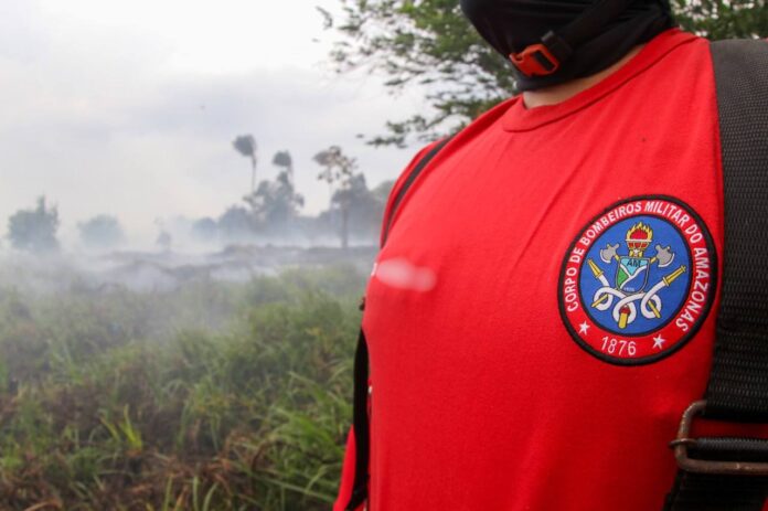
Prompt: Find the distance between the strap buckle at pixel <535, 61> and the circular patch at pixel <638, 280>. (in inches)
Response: 7.4 inches

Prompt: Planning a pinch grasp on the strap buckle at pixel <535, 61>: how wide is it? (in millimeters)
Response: 21 millimeters

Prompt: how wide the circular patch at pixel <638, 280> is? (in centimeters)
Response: 9.2 centimeters

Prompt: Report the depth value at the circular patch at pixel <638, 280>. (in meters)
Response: 0.556 meters

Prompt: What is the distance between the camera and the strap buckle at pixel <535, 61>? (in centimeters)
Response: 67.6 centimeters

